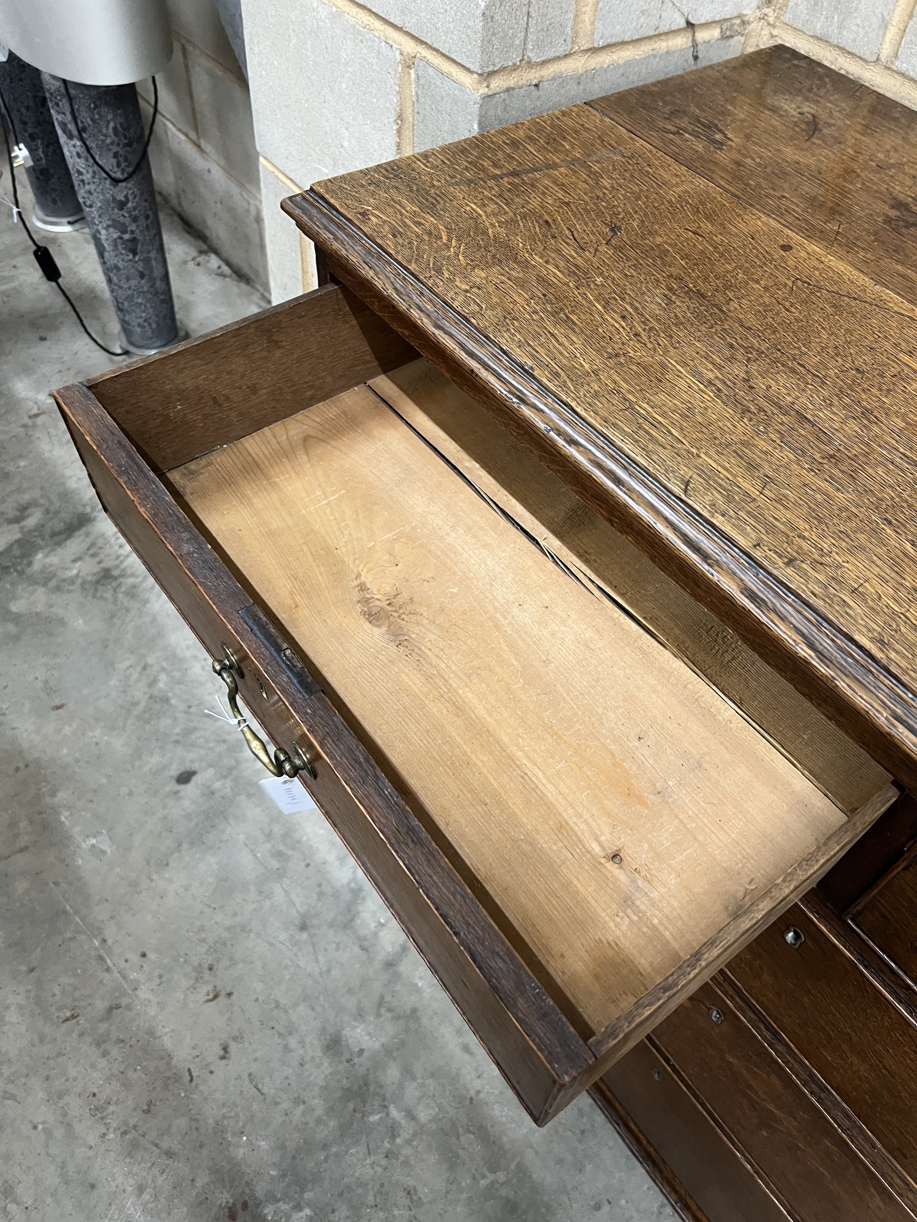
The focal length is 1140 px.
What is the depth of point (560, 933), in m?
0.567
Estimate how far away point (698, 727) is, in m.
0.636
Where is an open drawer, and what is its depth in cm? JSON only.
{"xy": [472, 682], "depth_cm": 65.7}
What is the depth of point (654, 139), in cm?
72.2
